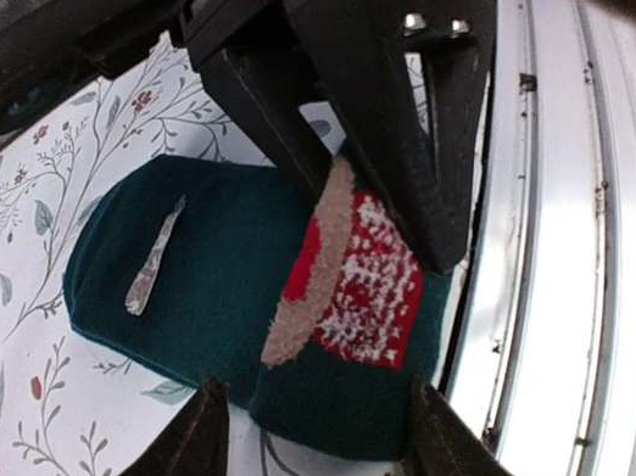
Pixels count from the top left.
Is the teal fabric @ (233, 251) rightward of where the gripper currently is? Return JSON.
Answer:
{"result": false}
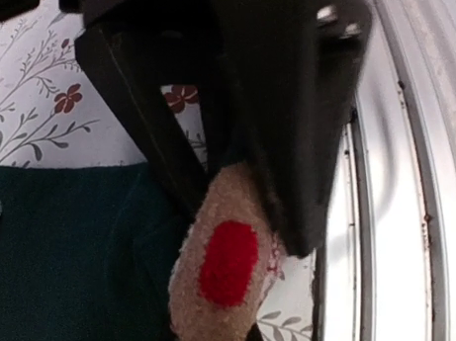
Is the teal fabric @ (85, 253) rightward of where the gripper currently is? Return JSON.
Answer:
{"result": false}
